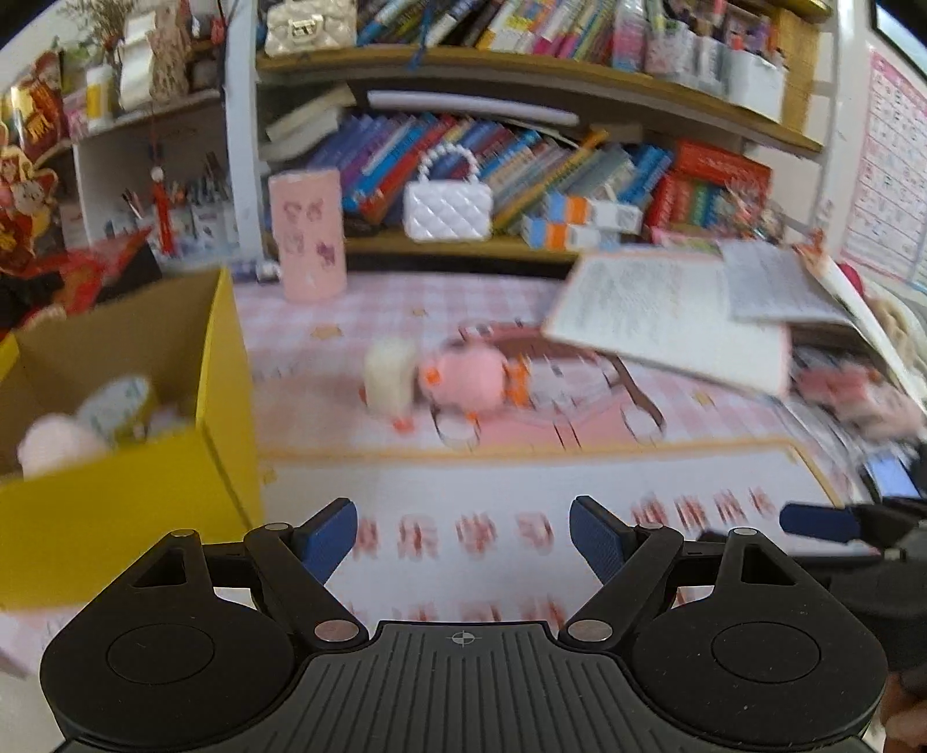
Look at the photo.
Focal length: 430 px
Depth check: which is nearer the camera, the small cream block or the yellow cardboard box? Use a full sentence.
Of the small cream block and the yellow cardboard box, the lower depth value goes to the yellow cardboard box.
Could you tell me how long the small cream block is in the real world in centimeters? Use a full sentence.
The length of the small cream block is about 6.6 centimetres.
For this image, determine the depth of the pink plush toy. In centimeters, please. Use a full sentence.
The camera is separated from the pink plush toy by 33.8 centimetres.
